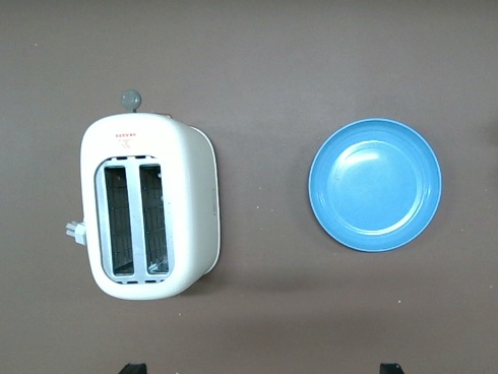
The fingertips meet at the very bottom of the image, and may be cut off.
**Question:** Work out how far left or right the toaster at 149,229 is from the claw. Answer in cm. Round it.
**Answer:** left 16cm

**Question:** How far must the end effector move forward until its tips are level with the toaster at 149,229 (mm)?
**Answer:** approximately 316mm

